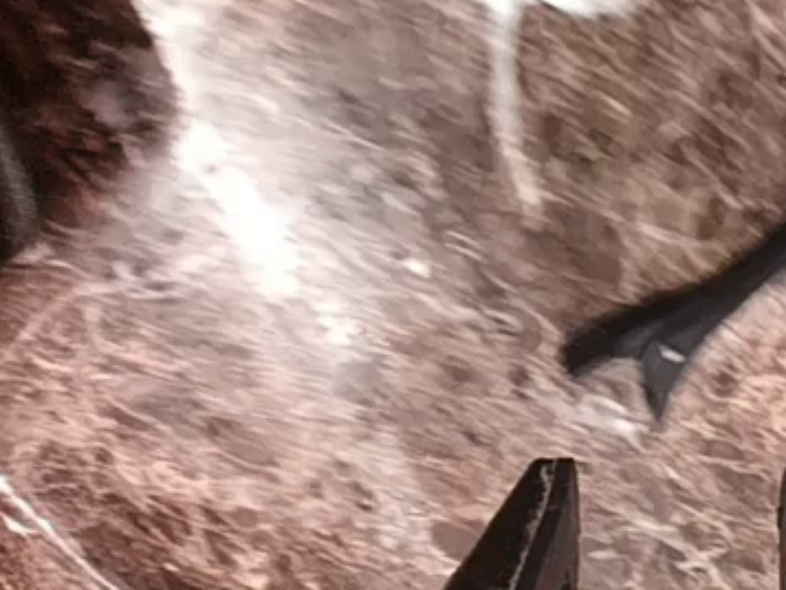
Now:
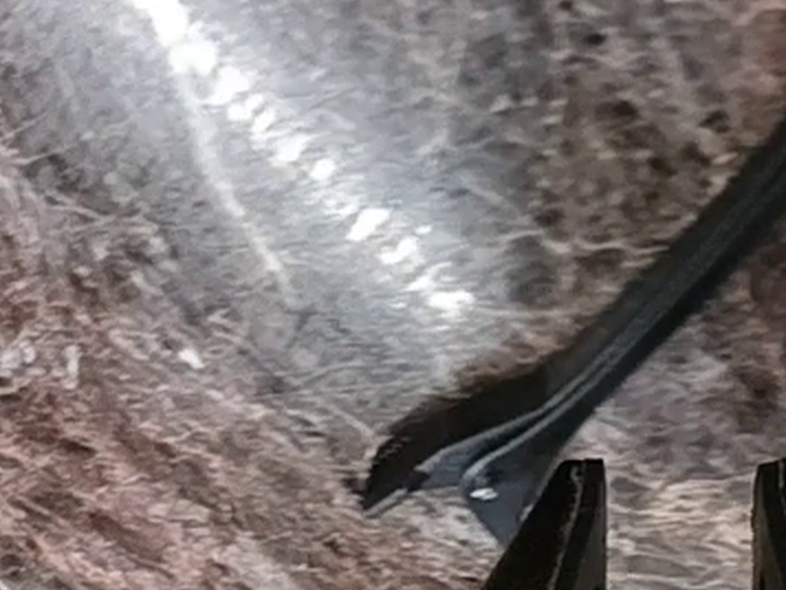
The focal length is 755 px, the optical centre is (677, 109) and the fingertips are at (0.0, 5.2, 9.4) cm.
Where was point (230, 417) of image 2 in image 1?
[431, 318]
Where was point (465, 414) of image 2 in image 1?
[639, 316]
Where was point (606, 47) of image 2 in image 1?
out of view
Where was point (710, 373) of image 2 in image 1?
out of view
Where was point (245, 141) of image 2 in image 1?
[536, 106]
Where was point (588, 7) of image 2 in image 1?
[783, 61]
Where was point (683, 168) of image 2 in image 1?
out of view
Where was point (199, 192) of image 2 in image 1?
[481, 137]
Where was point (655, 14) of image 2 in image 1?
out of view
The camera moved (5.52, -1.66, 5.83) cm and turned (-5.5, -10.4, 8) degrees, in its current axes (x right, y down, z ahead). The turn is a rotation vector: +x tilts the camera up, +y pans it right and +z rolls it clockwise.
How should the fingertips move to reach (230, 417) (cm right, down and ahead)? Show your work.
Same point in image 1: (431, 318)
Lens distortion: too large to triangulate
Estimated depth ≈ 10.2 cm
Right of the camera ≈ -7.4 cm
Down from the camera ≈ 5.1 cm
Offset = (right, down, depth) - fingertips = (-7.4, 5.1, 10.2) - (0.0, 5.2, 9.4) = (-7.4, -0.1, 0.8) cm
Would closing now pinch that exact spot? no
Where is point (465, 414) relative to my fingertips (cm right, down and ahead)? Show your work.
Same point in image 1: (639, 316)
Lens distortion: large, but it has little effect on this depth
Corrected for the turn = (639, 316) rotated by (5.5, 10.4, -8) degrees = (800, 235)
Shift in x = 800 - 465 = 335 px
Pixels from centre = 800 - 677 = 123 px
Depth = (focal length · move right - pixels from centre · move ahead) / shift = (755 · 5.52 - 123 · 5.83) / 335 = (4167.6 - 717.09) / 335 = 3450.51 / 335 = 10.3 cm
Right of the camera ≈ -3.2 cm
Down from the camera ≈ 4.5 cm
Offset = (right, down, depth) - fingertips = (-3.2, 4.5, 10.3) - (0.0, 5.2, 9.4) = (-3.2, -0.7, 0.9) cm
Would closing now pinch that exact spot? maybe
